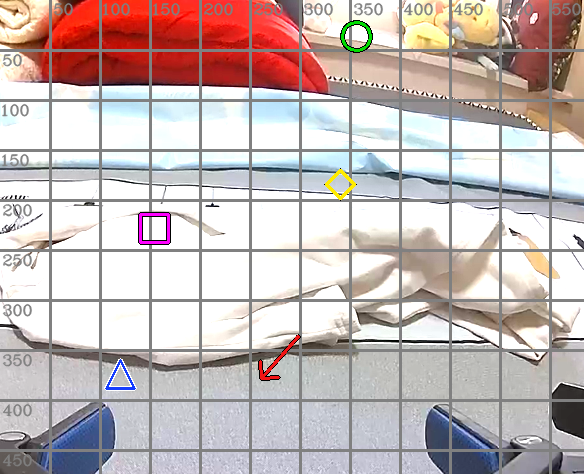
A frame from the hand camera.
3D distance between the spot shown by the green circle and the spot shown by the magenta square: 48 inches
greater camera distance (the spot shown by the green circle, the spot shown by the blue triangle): the spot shown by the green circle
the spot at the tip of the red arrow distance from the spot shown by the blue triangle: 5 inches
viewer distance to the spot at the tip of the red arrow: 15 inches
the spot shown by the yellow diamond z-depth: 31 inches
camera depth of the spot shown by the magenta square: 19 inches
